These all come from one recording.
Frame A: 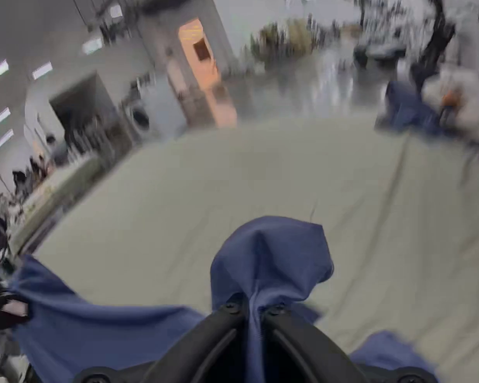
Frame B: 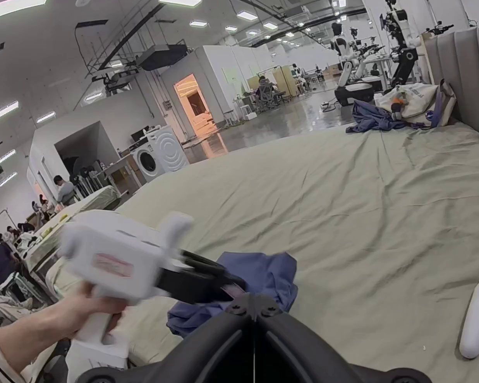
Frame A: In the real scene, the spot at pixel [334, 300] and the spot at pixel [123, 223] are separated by 68.3 cm, point to point.
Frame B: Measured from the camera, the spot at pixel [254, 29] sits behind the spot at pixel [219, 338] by 654.7 cm.
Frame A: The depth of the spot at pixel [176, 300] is 37.0 cm.
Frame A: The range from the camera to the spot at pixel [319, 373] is 4.9 cm.
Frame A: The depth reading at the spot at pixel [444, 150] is 38.4 cm.
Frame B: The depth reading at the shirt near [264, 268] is 32.3 cm.
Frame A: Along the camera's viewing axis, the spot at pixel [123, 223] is 69.0 cm out.
